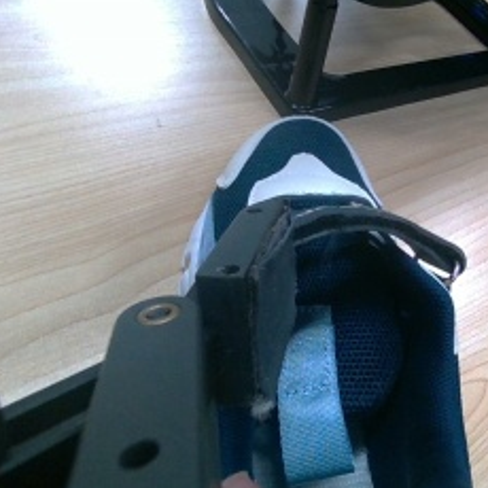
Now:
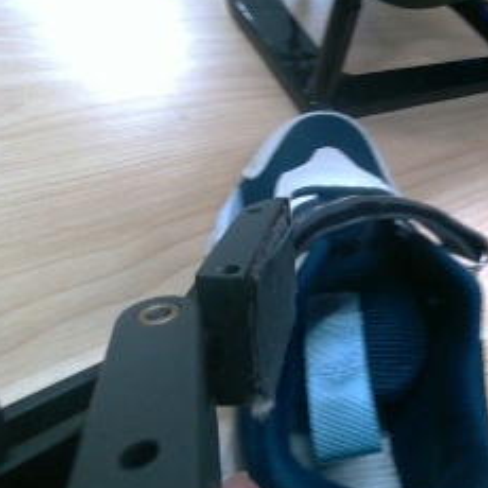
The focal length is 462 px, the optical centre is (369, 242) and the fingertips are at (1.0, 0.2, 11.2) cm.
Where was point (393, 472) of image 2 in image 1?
out of view
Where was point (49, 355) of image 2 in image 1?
[18, 375]
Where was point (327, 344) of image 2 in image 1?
[299, 360]
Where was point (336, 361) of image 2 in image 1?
[307, 378]
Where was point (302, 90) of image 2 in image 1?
[282, 92]
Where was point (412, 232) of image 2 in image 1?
[385, 243]
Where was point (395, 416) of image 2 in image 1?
[369, 433]
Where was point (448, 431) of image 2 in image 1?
[422, 450]
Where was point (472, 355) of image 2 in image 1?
[445, 370]
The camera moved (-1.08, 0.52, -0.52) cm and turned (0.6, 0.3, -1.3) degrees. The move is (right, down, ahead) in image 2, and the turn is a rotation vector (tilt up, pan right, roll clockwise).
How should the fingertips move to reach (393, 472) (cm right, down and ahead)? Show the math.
Same point in image 1: out of view, so can't triangulate
Depth by eye ≈ 16.9 cm
Right of the camera = (x - centre x) × depth / focal length = (393 - 369) × 16.9 / 462 = 0.9 cm
Down from the camera = (y - centre y) × depth / focal length = (472 - 242) × 16.9 / 462 = 8.4 cm
From the fingertips = (right, down, depth) - fingertips = (0.9, 8.4, 16.9) - (1.0, 0.2, 11.2) = (-0.1, 8.2, 5.7) cm
Between the fingers? no
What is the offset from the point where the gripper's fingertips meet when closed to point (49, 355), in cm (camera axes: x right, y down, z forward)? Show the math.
Same point in image 1: (18, 375)
Lens distortion: small
Without the rotation = (18, 375) rotated by (-0.6, -0.3, 1.3) degrees = (10, 373)
Disparity in x = 10 - 49 = -39 px
Pixels from centre = 10 - 369 = -359 px
Depth = (focal length × move right - pixels from centre × move ahead) / disparity = (462 × (-1.08) - (-359) × (-0.52)) / (-39) = (-498.96 - 186.68) / (-39) = -685.64 / (-39) = 17.6 cm
Right of the camera = (x - centre x) × depth / focal length = (49 - 369) × 17.6 / 462 = -12.2 cm
Down from the camera = (y - centre y) × depth / focal length = (355 - 242) × 17.6 / 462 = 4.3 cm
From the fingertips = (right, down, depth) - fingertips = (-12.2, 4.3, 17.6) - (1.0, 0.2, 11.2) = (-13.2, 4.1, 6.4) cm
Between the fingers? no
